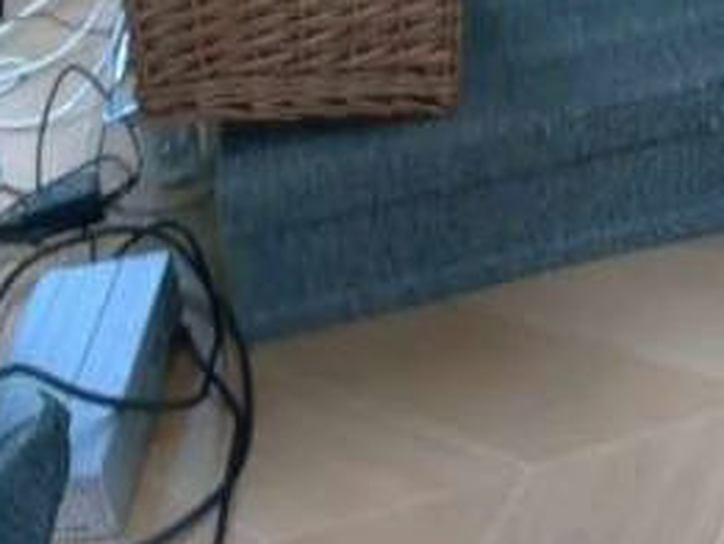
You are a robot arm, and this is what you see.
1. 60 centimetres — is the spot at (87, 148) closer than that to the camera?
No
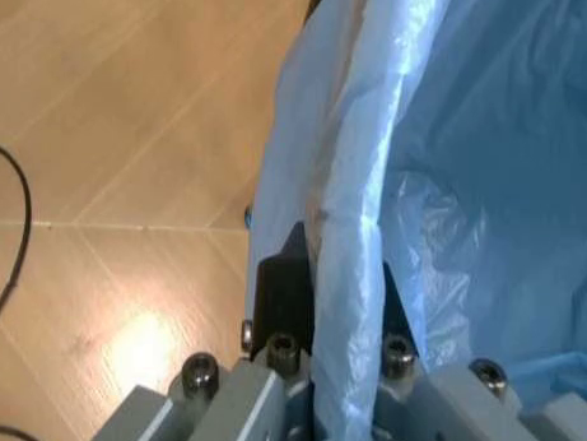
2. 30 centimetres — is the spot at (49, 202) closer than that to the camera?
No
